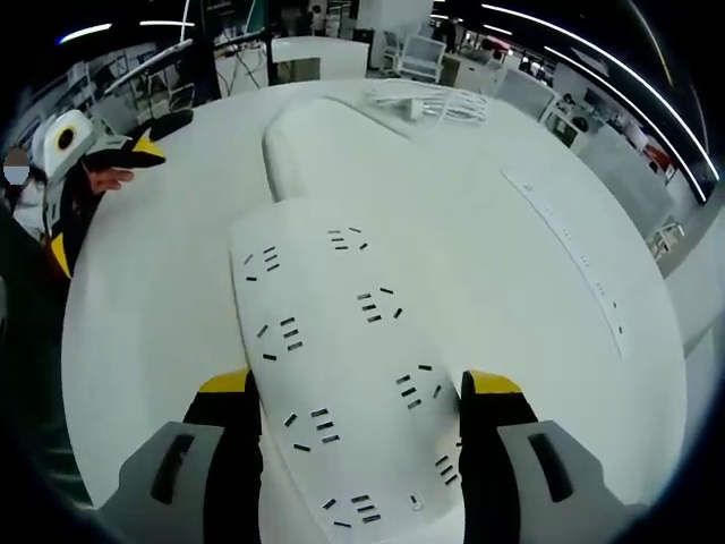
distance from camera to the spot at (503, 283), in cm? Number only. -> 16.9
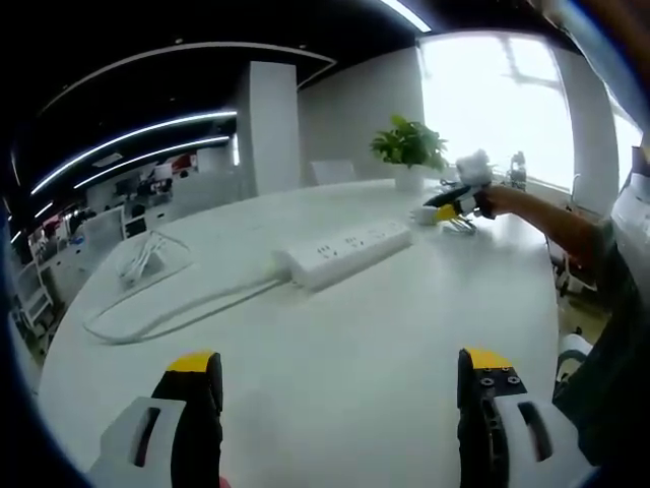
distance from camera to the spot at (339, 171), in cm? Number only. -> 124.4
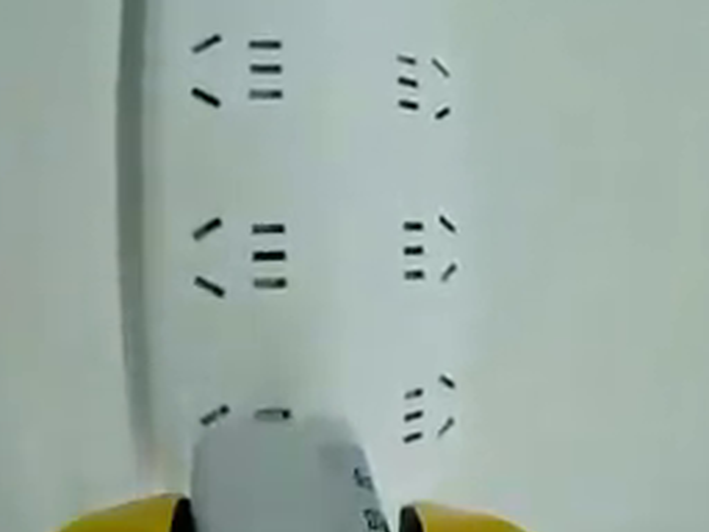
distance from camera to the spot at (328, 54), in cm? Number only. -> 14.3
